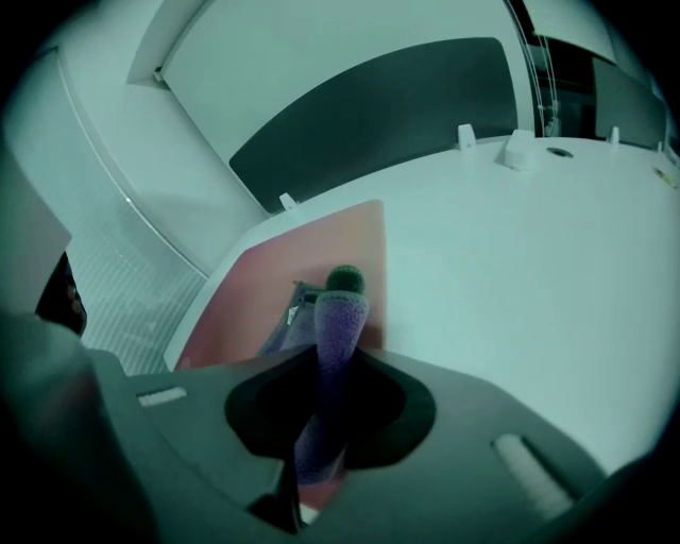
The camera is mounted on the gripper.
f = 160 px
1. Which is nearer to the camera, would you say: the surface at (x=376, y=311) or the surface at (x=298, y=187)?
the surface at (x=376, y=311)
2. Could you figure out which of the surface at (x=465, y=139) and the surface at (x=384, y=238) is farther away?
Probably the surface at (x=465, y=139).
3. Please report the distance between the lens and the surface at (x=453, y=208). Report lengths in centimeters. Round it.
Around 19 centimeters.
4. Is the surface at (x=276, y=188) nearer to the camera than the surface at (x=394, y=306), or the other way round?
Pretty sure it's the surface at (x=394, y=306).
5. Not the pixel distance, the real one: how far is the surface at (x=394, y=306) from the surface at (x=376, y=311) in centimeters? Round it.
About 2 centimeters.
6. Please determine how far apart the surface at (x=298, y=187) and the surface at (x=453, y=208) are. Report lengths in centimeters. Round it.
41 centimeters
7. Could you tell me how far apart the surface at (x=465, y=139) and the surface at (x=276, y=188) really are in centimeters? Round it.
Close to 53 centimeters.
